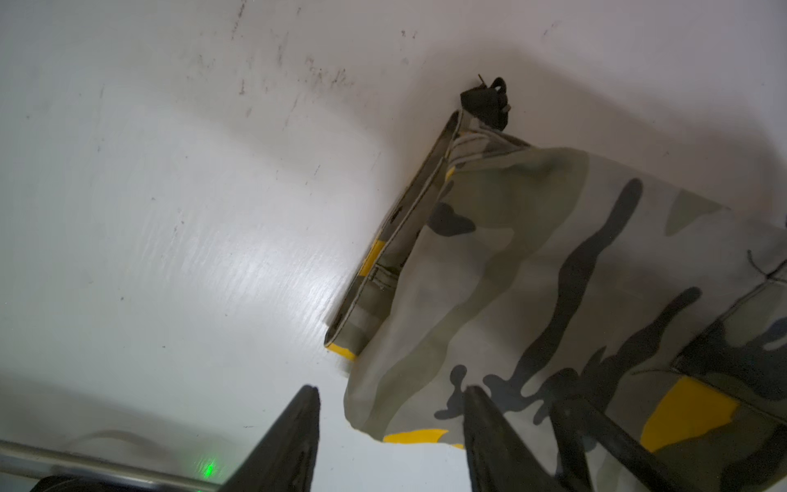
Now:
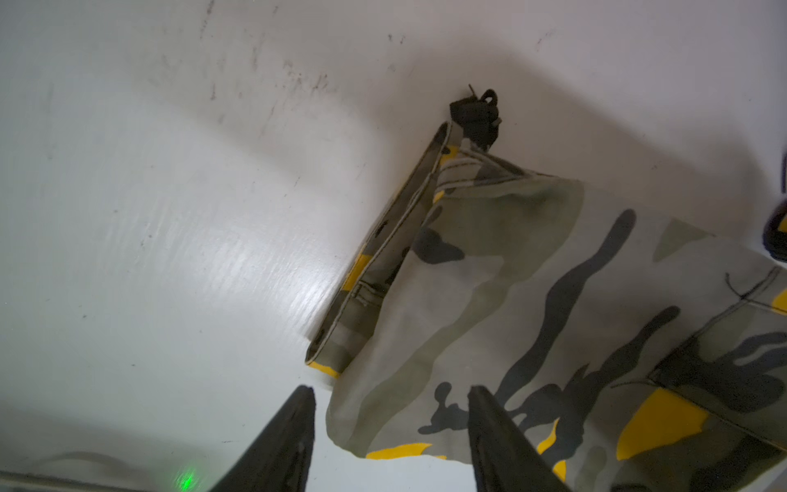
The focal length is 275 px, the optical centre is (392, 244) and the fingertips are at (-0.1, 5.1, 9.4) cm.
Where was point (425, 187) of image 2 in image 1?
[437, 171]
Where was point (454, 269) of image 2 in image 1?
[466, 242]
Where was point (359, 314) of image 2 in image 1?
[375, 297]
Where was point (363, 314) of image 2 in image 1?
[379, 297]
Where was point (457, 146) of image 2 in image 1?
[467, 127]
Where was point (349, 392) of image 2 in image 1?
[367, 372]
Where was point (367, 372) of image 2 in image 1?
[384, 349]
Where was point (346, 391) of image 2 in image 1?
[364, 371]
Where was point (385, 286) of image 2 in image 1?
[399, 269]
